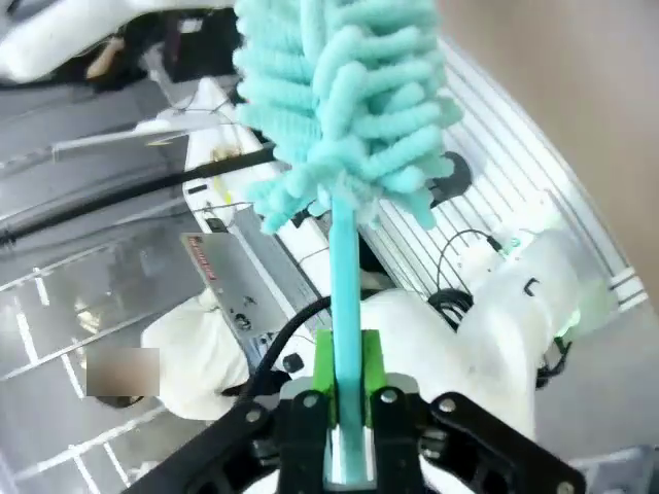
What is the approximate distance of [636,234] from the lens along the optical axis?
30.4cm

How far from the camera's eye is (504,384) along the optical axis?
33.6 centimetres

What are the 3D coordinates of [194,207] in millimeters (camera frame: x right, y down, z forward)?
(-499, -173, 1287)

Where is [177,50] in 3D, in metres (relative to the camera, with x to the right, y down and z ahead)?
(-0.885, -1.181, 1.793)

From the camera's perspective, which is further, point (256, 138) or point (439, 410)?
point (256, 138)

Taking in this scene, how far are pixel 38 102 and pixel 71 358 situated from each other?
2.925 metres

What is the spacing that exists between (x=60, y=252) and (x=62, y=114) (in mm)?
1748

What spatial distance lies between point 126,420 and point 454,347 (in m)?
2.470

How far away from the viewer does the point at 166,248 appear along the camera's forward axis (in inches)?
112.44

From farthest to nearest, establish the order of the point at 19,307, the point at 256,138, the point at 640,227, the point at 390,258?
1. the point at 19,307
2. the point at 256,138
3. the point at 390,258
4. the point at 640,227

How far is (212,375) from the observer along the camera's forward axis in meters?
1.381

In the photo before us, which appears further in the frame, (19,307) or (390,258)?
(19,307)

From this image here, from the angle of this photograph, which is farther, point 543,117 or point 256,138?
point 256,138

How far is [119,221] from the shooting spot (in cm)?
283.5

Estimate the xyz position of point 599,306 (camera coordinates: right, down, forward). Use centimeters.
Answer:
(42.1, 8.1, 46.8)

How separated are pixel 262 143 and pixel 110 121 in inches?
138.19

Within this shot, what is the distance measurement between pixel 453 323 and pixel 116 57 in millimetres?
2437

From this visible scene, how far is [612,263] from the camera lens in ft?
1.452

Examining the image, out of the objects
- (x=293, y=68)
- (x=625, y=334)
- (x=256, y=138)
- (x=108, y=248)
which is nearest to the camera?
(x=293, y=68)

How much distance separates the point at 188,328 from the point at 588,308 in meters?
1.351

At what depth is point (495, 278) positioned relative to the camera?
484 millimetres

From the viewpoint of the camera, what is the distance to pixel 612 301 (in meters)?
0.451

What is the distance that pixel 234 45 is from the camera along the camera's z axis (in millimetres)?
2005
